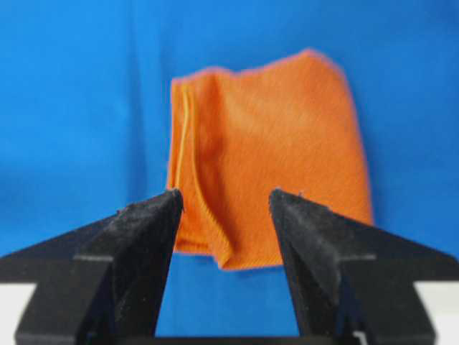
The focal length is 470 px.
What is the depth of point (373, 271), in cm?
8.3
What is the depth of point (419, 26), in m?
0.375
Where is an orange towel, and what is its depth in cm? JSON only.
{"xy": [255, 131], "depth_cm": 35.0}
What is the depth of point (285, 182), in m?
0.333
